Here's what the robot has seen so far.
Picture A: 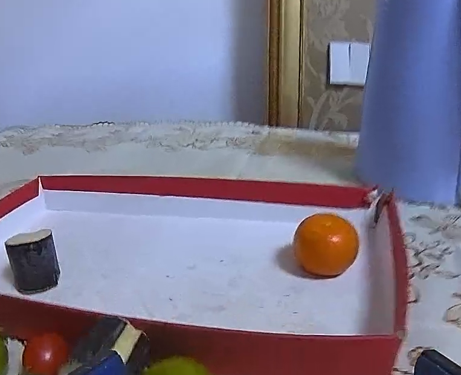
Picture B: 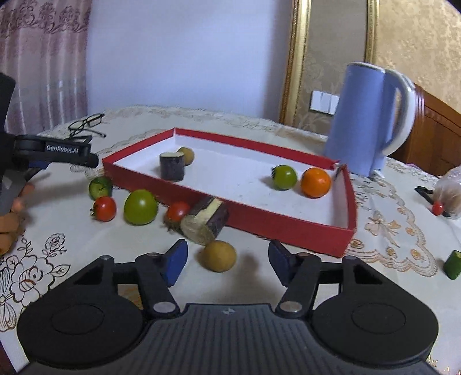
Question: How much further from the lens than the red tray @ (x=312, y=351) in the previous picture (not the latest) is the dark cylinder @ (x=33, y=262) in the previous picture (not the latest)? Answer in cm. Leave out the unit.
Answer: 9.1

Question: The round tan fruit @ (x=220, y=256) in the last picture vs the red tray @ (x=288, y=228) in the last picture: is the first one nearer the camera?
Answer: Yes

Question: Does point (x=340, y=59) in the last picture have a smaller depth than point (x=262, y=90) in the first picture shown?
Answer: Yes

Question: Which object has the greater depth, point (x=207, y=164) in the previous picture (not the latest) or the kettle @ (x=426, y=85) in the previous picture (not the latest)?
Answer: point (x=207, y=164) in the previous picture (not the latest)

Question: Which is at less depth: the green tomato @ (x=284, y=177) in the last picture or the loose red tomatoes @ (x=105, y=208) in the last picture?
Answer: loose red tomatoes

